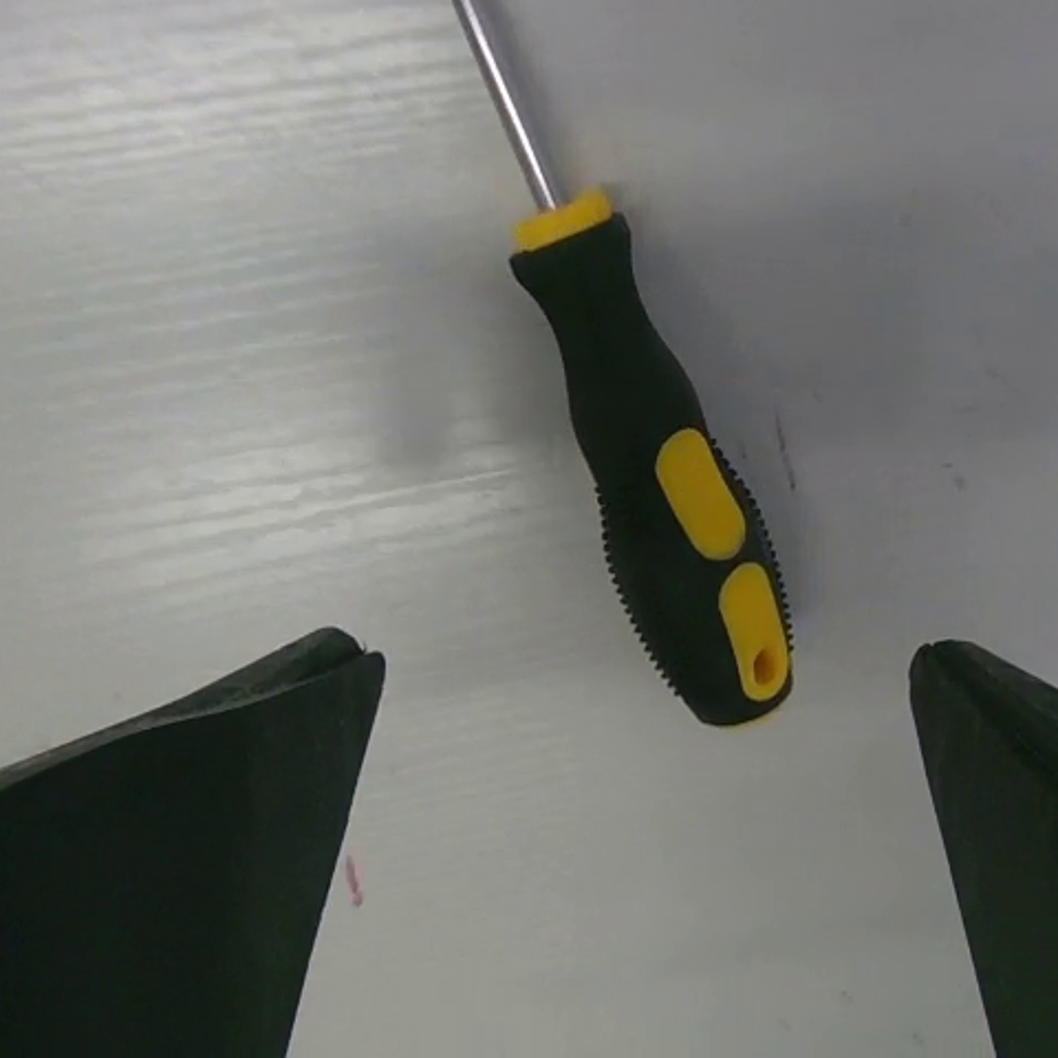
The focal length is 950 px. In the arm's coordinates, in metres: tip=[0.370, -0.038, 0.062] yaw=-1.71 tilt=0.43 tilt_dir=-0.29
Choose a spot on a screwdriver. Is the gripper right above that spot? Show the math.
Screwdriver: pixel (679, 519)
Where the gripper would land: (632, 561)
Offset right in the image ≈ 0.008 m
Offset up in the image ≈ 0.009 m
Image right, in the arm's axes = (cos(yaw), sin(yaw)) = (cos(-1.71), sin(-1.71)) = (-0.139, -0.990)
Image up, in the arm's axes = (-sin(yaw), cos(yaw)) = (0.990, -0.139)
Move = offset right × image right + offset up × image up = 0.008 × (-0.139, -0.990) + 0.009 × (0.990, -0.139) = (0.008, -0.009) m
New position = tip + move = (0.370, -0.038) + (0.008, -0.009) = (0.378, -0.047) m
Length of the move = √(0.008² + (-0.009)²) = 0.012 m
Lined up (within 0.02 m)? 0.012 < 0.02, so yes
